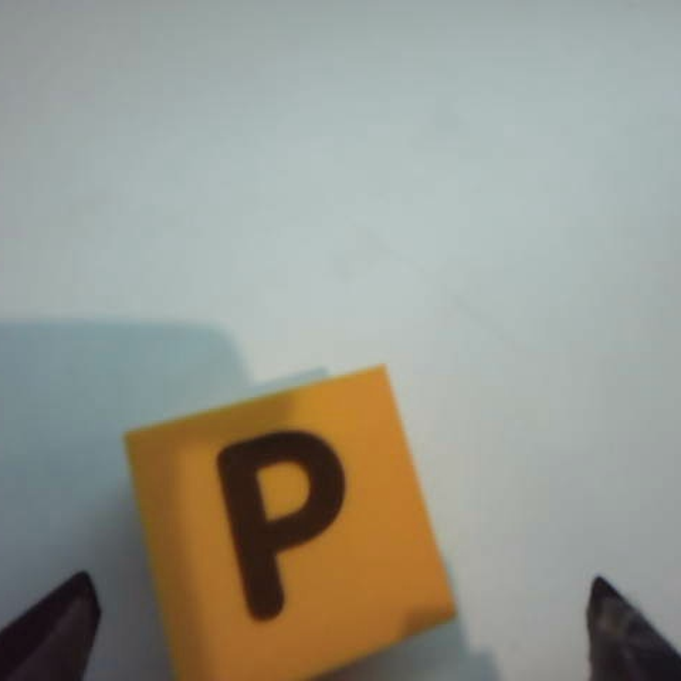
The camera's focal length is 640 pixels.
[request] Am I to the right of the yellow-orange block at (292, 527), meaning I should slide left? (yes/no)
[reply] yes
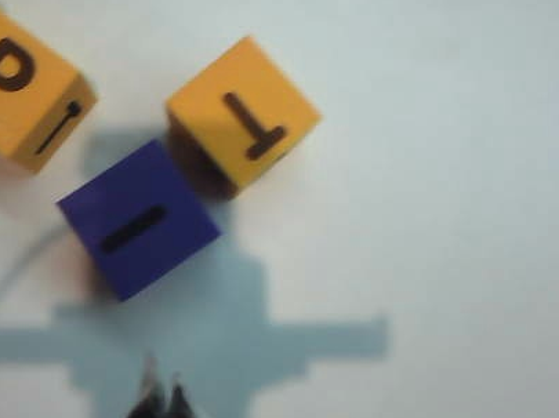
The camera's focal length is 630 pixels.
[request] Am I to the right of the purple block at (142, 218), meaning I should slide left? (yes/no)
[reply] yes
